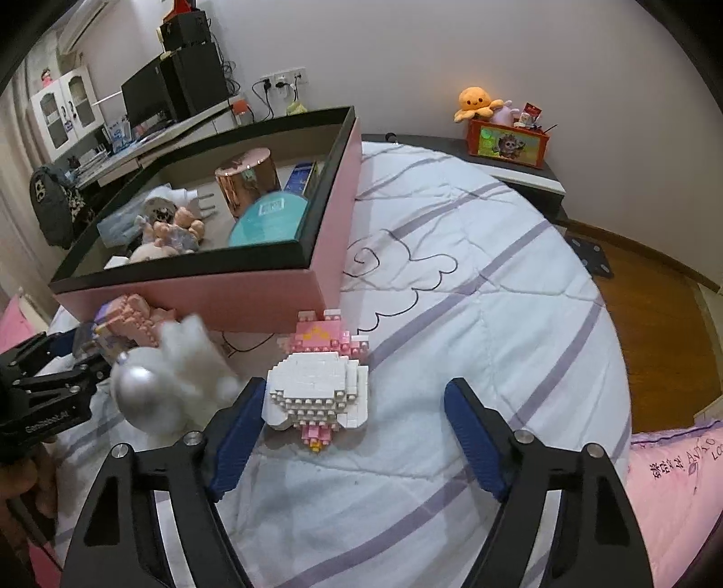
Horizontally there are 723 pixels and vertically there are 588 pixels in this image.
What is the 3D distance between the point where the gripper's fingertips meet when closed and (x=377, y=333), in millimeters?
28

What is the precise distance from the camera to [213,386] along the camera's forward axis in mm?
108

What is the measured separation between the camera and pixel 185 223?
0.18m

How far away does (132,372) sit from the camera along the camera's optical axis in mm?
93

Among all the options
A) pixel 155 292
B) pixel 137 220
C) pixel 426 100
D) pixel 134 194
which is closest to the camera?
pixel 155 292

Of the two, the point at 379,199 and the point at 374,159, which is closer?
the point at 379,199

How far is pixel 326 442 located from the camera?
0.344ft

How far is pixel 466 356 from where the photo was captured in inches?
4.83

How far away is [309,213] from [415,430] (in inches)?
3.96

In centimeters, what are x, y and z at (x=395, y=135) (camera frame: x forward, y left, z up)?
(101.9, -16.7, 75.0)

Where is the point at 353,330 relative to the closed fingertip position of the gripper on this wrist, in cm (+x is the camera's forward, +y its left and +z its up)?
(1.1, 0.3, 2.6)

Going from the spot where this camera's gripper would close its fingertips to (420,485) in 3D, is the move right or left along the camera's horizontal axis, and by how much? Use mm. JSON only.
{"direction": "right", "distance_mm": 24}

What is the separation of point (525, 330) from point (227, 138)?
350 millimetres

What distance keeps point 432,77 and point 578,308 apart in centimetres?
124.1

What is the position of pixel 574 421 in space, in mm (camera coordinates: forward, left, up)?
(93, -102, -52)

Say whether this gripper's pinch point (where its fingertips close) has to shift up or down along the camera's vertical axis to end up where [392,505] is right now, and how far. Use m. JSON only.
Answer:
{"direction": "down", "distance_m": 0.039}

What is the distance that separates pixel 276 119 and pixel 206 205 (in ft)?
0.40

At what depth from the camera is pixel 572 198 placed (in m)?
1.05

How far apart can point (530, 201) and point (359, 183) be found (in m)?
0.95

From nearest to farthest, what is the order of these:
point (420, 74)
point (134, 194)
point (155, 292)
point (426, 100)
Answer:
1. point (155, 292)
2. point (134, 194)
3. point (420, 74)
4. point (426, 100)

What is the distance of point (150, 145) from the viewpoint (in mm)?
790

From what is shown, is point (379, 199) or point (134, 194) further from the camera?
point (134, 194)

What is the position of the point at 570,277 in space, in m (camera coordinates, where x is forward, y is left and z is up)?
(0.143, -0.141, 0.022)

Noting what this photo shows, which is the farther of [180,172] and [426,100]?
[426,100]

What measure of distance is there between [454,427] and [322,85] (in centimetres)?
141.5

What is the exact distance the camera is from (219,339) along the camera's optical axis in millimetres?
149

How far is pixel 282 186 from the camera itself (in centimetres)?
24.4
